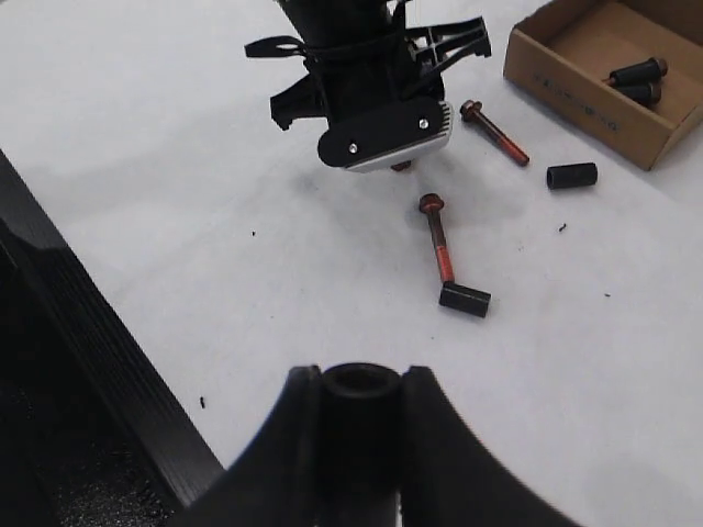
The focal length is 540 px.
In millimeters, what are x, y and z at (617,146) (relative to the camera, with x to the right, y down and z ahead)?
(210, -75, 434)

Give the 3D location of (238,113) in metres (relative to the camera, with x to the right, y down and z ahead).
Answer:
(-0.110, -0.118, 0.502)

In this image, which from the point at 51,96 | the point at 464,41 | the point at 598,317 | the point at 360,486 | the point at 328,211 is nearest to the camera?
the point at 360,486

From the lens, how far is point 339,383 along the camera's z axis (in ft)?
0.344

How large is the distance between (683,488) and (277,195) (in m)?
0.354

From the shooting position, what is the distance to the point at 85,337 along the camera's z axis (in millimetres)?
415

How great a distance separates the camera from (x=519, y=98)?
47.7 cm

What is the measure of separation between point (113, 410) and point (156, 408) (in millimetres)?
31

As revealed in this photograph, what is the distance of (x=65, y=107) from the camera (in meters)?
0.526

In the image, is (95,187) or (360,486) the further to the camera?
(95,187)

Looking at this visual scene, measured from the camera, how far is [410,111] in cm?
31.5

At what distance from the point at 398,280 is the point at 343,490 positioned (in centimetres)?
31.4

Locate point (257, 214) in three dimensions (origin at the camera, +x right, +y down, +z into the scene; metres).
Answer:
(-0.084, -0.021, 0.452)

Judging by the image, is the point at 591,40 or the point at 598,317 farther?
the point at 591,40

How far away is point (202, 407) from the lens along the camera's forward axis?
1.258 feet

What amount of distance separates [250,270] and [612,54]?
371mm

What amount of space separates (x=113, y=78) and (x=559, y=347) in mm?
478

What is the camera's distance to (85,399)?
39.5 centimetres

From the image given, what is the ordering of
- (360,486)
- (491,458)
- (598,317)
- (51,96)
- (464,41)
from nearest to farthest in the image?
(491,458), (360,486), (464,41), (598,317), (51,96)

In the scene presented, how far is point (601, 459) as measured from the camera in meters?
0.345

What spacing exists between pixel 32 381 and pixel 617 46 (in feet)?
1.854

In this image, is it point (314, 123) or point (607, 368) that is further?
point (314, 123)

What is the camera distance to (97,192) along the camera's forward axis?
1.568 ft
